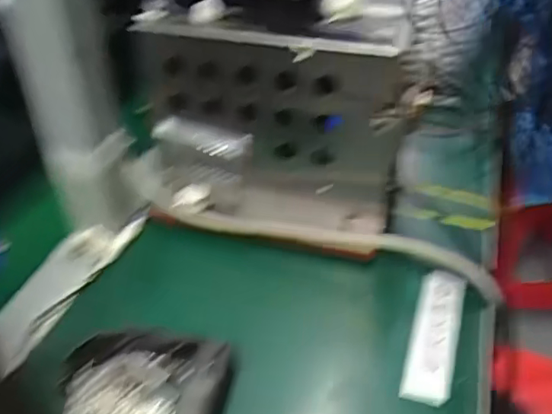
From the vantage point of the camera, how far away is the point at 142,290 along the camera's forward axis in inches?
17.08

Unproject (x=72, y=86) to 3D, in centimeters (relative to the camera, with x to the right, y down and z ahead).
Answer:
(-14.1, -8.4, 40.1)

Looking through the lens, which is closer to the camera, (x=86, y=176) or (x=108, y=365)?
(x=108, y=365)

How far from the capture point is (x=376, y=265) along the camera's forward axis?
444 mm

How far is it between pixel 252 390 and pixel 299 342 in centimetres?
5.1

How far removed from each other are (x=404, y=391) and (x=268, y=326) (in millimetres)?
108

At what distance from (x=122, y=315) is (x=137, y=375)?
63mm

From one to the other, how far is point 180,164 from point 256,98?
89 millimetres

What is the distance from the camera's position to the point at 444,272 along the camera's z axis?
43.5 cm

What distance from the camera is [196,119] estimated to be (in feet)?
1.514

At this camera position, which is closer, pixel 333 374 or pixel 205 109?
pixel 333 374

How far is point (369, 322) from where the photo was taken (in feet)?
1.408

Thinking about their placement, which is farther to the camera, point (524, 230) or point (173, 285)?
point (524, 230)

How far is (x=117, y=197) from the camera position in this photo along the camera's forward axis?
473 mm

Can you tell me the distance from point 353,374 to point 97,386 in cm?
17.4

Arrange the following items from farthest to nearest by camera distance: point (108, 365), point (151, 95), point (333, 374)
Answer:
point (151, 95) → point (333, 374) → point (108, 365)

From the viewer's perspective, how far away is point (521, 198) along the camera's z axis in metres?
1.029

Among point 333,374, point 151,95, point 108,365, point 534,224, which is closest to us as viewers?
point 108,365

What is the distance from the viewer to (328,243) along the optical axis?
0.448 metres

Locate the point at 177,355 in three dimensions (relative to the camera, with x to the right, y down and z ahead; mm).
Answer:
(-65, 98, 380)

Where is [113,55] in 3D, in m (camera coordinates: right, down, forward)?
(-0.122, -0.113, 0.431)

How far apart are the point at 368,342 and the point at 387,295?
4.0 cm

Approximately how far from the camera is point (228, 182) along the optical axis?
0.478 metres
